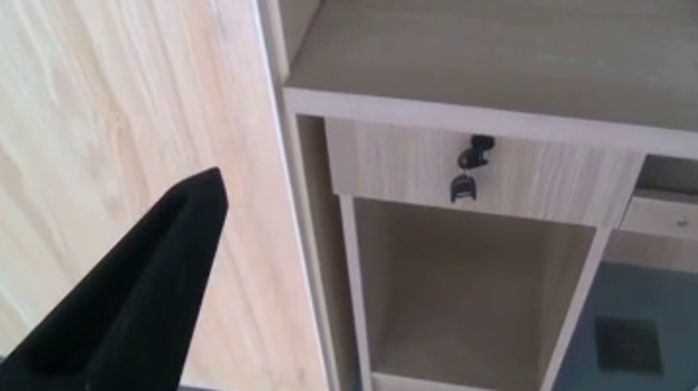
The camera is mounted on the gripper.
**I'd like the distance from the camera to the small keyed drawer at (468, 179). Report lengths in inches. A rough figure will do. Digits only.**
22

**I'd like the distance from the camera to the spot at (278, 155). Report lengths in inches. A rough figure will do. Digits only.**
23

**I'd like the distance from the camera to the spot at (627, 304). Report lengths in inches. A rough figure will do. Digits only.**
43

**I'd like the distance from the camera to the spot at (334, 35). Report lengths in inches. A rough figure will do. Digits only.**
23

